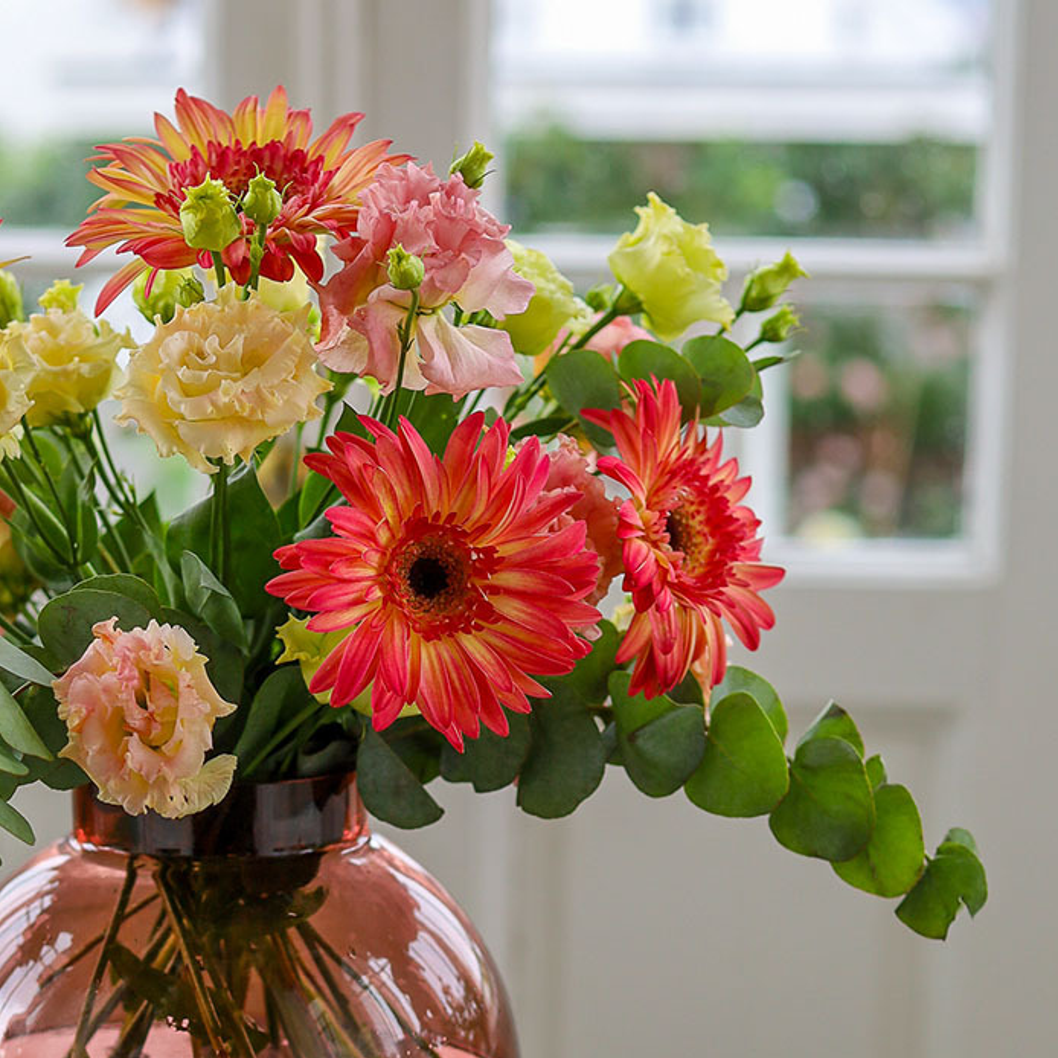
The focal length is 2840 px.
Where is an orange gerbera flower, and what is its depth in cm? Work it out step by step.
Pixel: (235, 165)
Opposite edges: (67, 238), (406, 156)
Apparent span = sqrt((406 - 67)^2 + (238 - 156)^2) = 349 px
Real span: about 11.4 cm
Distance from the camera = focal length * real span / apparent span = 2840 * 11.4 / 349 = 92.8 cm
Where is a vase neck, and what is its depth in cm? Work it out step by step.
Pixel: (234, 822)
Opposite edges: (72, 831), (362, 811)
Apparent span = sqrt((362 - 72)^2 + (831 - 811)^2) = 291 px
Real span: about 10.0 cm
Distance from the camera = focal length * real span / apparent span = 2840 * 10.0 / 291 = 97.6 cm
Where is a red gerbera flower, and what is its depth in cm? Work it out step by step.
Pixel: (442, 577)
Opposite edges: (369, 418), (505, 727)
Apparent span = sqrt((505 - 369)^2 + (727 - 418)^2) = 338 px
Real span: about 10.6 cm
Distance from the camera = focal length * real span / apparent span = 2840 * 10.6 / 338 = 89.1 cm
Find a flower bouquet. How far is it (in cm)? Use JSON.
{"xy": [266, 691], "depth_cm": 94.9}
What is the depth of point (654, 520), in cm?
93.4
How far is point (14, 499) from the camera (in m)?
0.98
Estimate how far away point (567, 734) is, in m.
0.97
